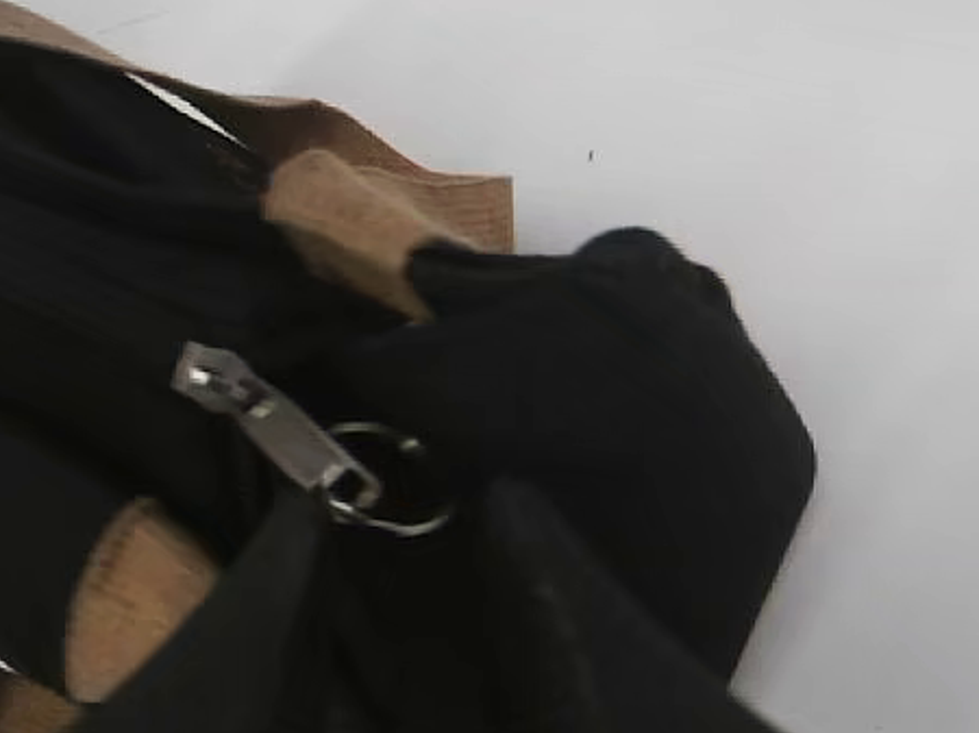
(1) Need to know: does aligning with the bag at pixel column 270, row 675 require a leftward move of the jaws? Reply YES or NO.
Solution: YES
